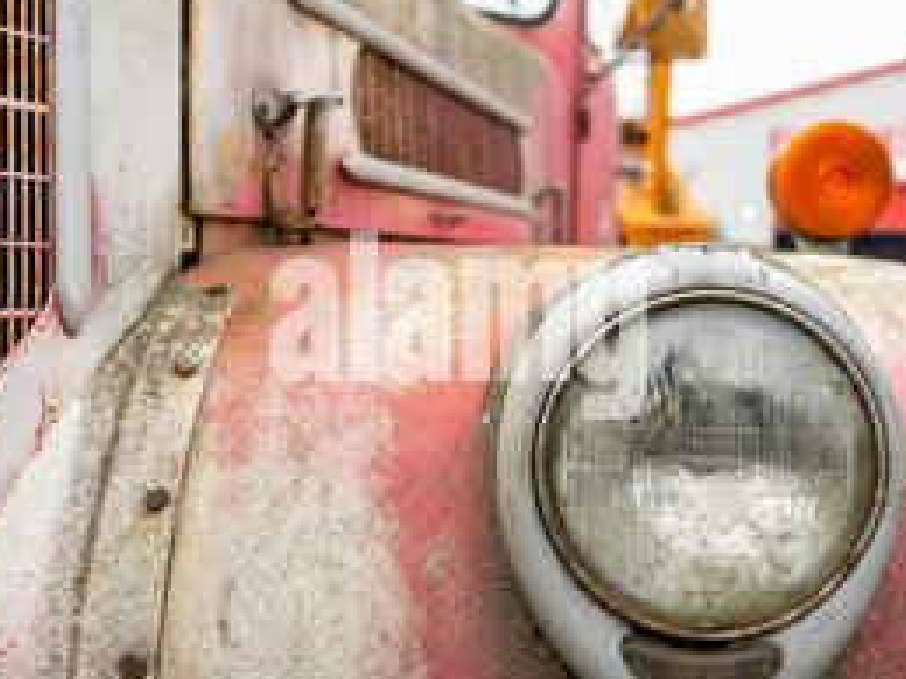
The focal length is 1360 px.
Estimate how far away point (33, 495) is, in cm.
76.8
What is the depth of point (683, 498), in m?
0.660
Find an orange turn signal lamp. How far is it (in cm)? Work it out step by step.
Pixel: (830, 180)
Edges: (778, 211), (883, 148)
Size in the image = √((883 - 778)² + (211 - 148)²) = 122 px
Physical size ≈ 8.6 cm
Distance = focal length × physical size / size in the image = 1360 × 8.6 / 122 = 95.9 cm
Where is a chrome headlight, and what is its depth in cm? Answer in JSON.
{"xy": [694, 484], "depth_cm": 66.0}
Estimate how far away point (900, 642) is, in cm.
71.1
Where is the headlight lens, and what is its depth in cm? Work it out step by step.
Pixel: (708, 467)
Edges: (550, 533), (869, 400)
Size in the image = √((869 - 550)² + (533 - 400)²) = 346 px
Physical size ≈ 17.0 cm
Distance = focal length × physical size / size in the image = 1360 × 17.0 / 346 = 66.8 cm
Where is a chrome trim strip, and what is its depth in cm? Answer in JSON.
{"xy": [75, 92], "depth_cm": 80.2}
